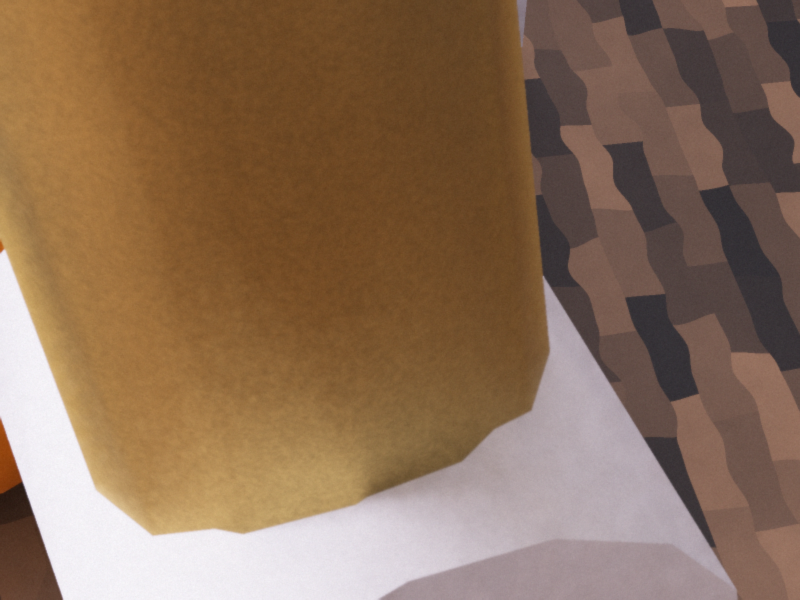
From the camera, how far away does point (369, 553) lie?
25.4cm

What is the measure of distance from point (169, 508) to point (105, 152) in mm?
66

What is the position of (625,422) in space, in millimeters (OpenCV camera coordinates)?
(32, 17, 296)

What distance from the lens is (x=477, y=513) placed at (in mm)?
258

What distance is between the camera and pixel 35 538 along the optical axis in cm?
48.2

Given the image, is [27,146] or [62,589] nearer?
[27,146]

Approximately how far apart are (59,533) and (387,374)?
0.242 feet

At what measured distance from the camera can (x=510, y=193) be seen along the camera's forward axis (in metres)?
0.246

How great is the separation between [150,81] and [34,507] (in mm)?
118

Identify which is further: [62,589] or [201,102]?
[62,589]

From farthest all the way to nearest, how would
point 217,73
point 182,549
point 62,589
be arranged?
point 62,589
point 182,549
point 217,73

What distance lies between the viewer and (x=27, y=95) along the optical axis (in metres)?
0.212

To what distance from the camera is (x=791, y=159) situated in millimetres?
584

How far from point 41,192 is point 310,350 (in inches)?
1.38

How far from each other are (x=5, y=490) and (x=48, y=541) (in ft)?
0.583

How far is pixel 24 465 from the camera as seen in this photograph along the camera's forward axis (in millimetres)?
311

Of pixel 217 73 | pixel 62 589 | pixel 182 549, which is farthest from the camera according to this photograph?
pixel 62 589

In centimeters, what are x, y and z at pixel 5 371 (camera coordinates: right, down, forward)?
(-5.9, 1.1, 31.7)

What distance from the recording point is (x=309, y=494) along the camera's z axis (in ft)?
0.843

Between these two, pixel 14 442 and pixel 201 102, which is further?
pixel 14 442

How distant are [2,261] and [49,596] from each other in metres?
0.172

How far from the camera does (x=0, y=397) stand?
320 millimetres

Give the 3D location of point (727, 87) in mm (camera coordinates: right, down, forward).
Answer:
(94, -61, 605)
